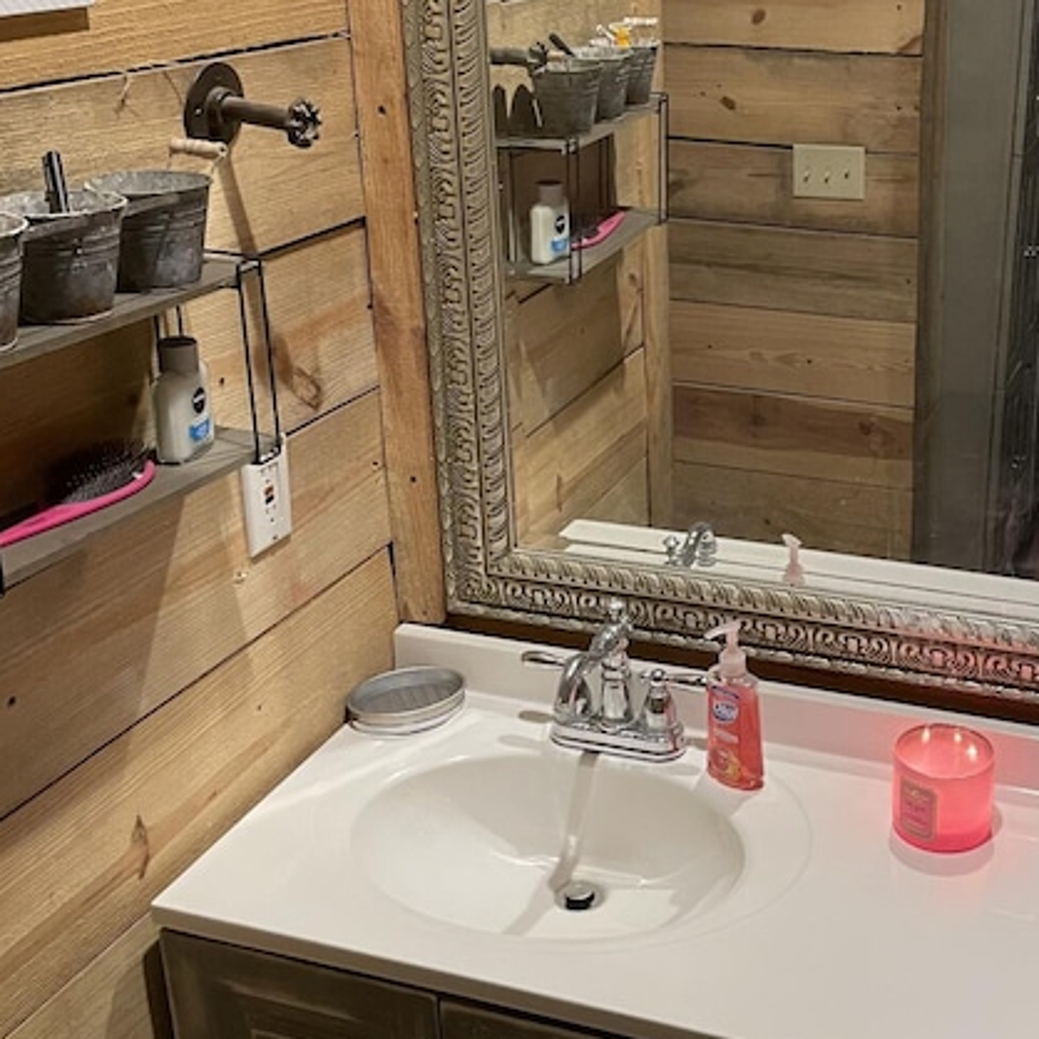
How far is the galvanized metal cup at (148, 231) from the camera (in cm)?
120.6
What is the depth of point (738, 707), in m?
1.57
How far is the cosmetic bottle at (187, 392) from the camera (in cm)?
131.2
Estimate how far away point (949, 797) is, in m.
1.49
